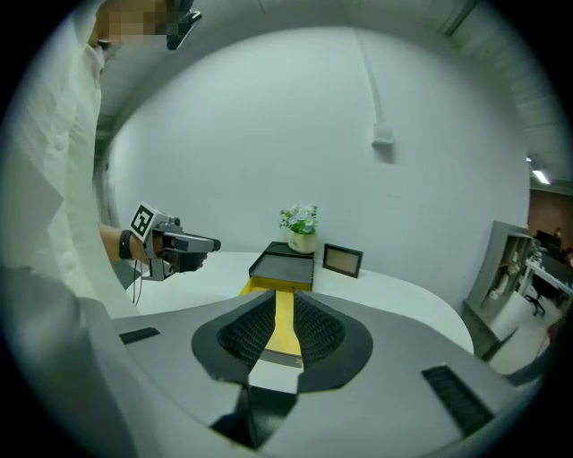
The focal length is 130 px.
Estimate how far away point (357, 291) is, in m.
0.410
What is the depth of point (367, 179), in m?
0.523
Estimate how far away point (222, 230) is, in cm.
74.6
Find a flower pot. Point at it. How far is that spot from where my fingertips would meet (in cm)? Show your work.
Where the fingertips would meet: pixel (278, 289), depth ≈ 10.7 cm
Flower pot: pixel (303, 243), depth ≈ 51.2 cm
Ahead = object depth - fingertip depth = 51.2 - 10.7 = 40.5 cm
Right of the fingertips ≈ 6.9 cm
Down from the fingertips ≈ 1.7 cm
Distance = √(ahead² + right² + down²) = √(40.5² + 6.9² + 1.7²) = 41.1 cm
